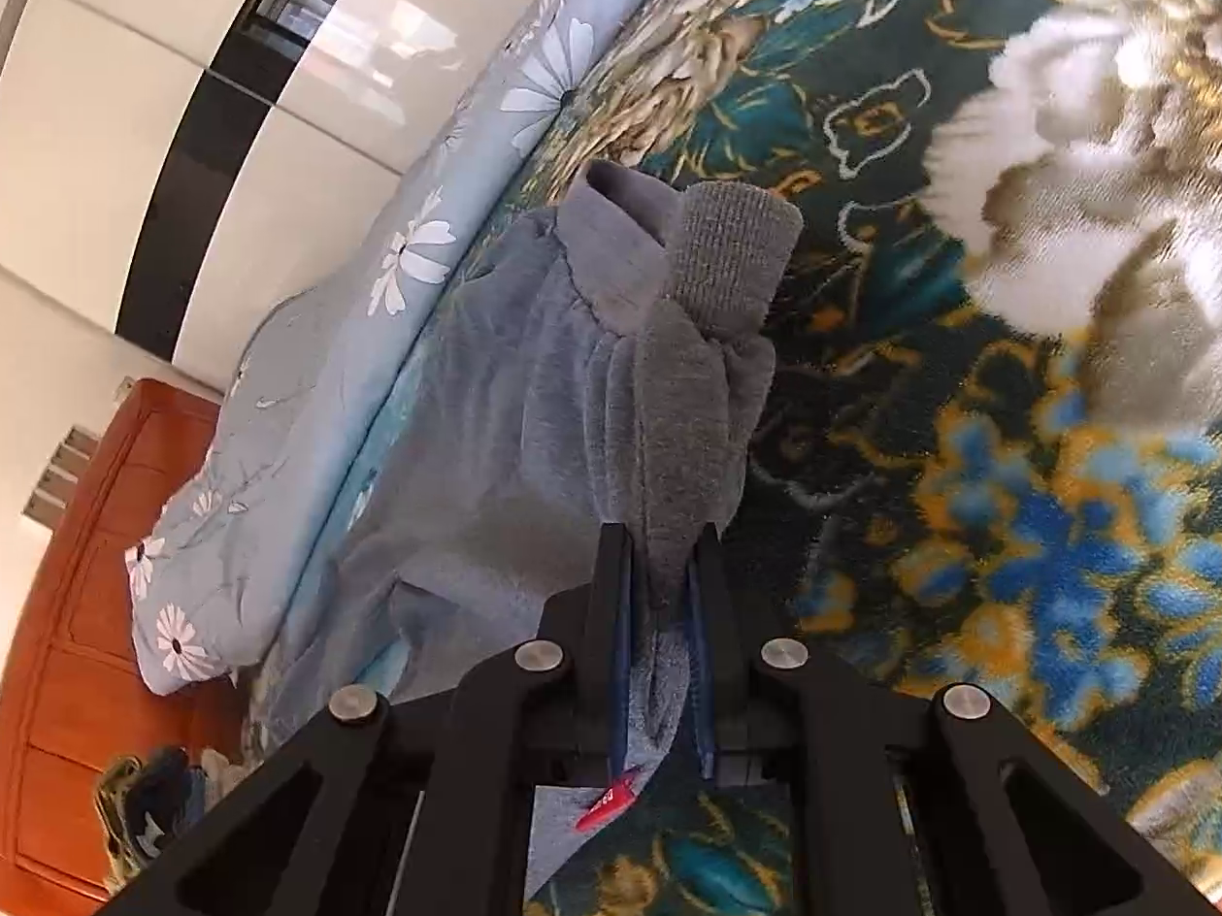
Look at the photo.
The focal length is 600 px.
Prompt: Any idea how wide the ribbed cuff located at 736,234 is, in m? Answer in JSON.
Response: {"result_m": 0.032}

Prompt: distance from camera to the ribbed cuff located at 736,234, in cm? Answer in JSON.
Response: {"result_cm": 15.0}

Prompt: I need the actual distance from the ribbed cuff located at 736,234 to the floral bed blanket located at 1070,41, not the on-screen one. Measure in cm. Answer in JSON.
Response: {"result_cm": 14.1}

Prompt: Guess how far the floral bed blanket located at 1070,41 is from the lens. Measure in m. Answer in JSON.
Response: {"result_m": 0.137}

